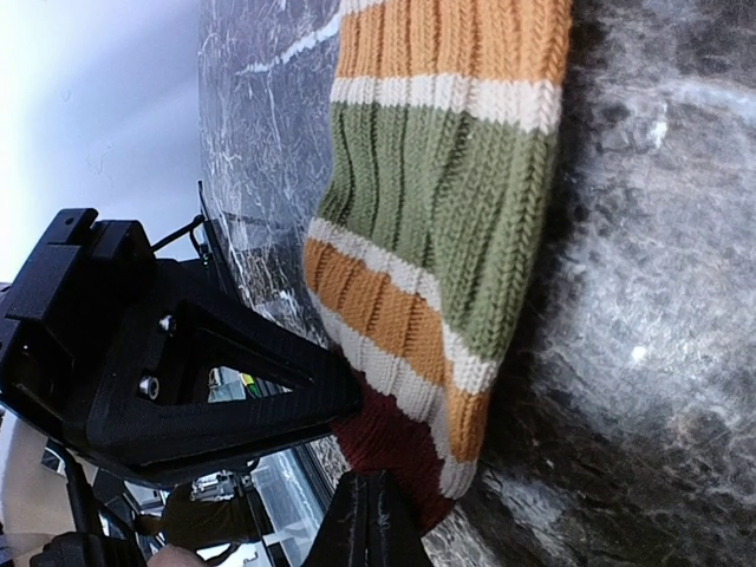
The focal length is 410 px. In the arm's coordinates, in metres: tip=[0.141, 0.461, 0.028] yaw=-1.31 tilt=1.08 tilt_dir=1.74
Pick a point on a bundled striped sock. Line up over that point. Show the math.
Bundled striped sock: at (408, 209)
Where the gripper would land: (428, 464)
Error right in the picture ≈ -0.006 m
Error up in the picture ≈ 0.068 m
Picture right, in the arm's axes = (cos(yaw), sin(yaw)) = (cos(-1.31), sin(-1.31)) = (0.258, -0.966)
Picture up, in the arm's axes = (-sin(yaw), cos(yaw)) = (0.966, 0.258)
Move = error right × picture right + error up × picture up = -0.006 × (0.258, -0.966) + 0.068 × (0.966, 0.258) = (0.064, 0.023) m
New position = tip + move = (0.141, 0.461) + (0.064, 0.023) = (0.205, 0.484) m
Distance to move = √(0.064² + 0.023²) = 0.068 m
Lined up already (within 0.02 m)? 0.068 ≥ 0.02, so no
